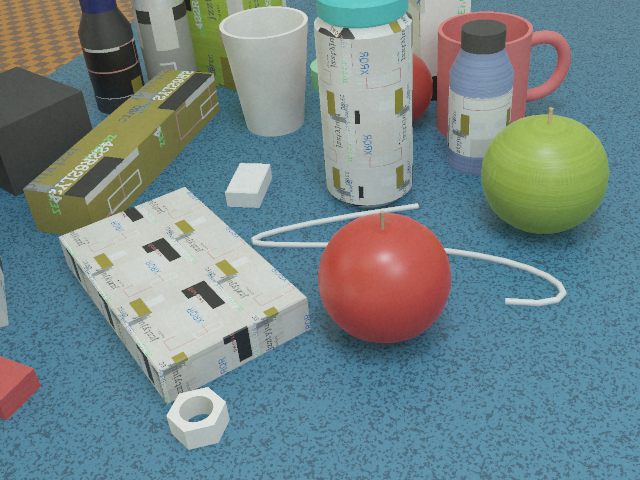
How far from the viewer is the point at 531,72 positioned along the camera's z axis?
691 millimetres

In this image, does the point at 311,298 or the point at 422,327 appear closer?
the point at 422,327

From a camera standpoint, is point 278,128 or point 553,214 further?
point 278,128

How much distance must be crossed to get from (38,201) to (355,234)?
9.65 inches

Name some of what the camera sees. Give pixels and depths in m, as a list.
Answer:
- cup (268, 66): 0.585 m

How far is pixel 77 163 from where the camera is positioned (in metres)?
0.541

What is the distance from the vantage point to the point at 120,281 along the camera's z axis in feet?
1.464

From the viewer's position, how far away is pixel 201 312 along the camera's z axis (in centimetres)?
41.9

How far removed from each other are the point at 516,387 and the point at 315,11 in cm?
58.5

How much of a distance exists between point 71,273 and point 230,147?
17.9 centimetres

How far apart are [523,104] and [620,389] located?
27.2cm

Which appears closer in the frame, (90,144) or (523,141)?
(523,141)

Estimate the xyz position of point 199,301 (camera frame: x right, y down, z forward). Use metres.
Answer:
(-0.067, 0.034, 0.426)

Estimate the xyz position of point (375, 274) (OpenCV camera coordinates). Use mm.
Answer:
(28, 17, 383)

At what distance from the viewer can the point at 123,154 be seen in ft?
1.795

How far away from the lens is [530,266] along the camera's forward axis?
46.3 centimetres

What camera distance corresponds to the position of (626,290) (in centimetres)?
44.5

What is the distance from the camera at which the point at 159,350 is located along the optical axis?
39.7cm
